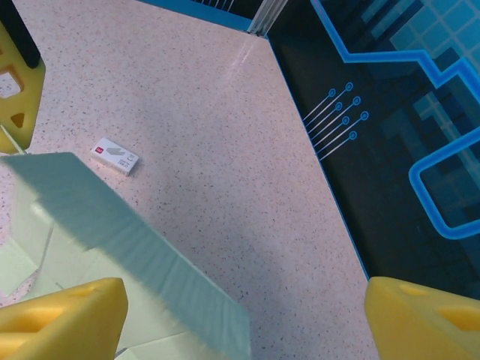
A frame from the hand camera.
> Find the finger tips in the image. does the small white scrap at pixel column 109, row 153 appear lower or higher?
higher
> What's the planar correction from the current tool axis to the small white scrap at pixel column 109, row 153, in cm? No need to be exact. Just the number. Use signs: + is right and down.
[-18, 7]
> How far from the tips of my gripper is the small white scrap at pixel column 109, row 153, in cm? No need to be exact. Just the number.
36
